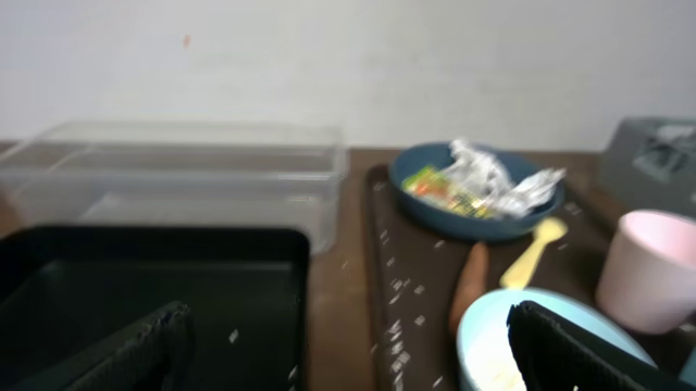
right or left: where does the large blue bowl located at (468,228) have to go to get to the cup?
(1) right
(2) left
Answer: (1)
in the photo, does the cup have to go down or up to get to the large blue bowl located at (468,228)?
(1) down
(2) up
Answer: (2)
